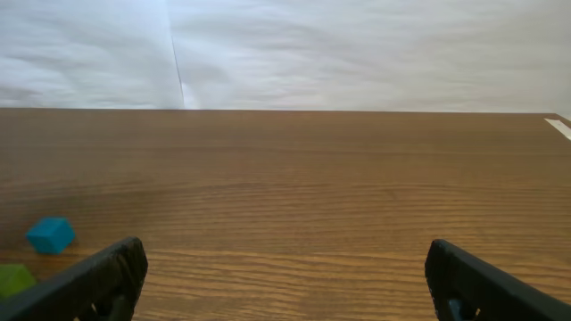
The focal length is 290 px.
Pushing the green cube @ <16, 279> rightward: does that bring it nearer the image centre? Yes
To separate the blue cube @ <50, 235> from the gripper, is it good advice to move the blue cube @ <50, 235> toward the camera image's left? Yes
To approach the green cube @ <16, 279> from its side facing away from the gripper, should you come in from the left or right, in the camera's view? Left
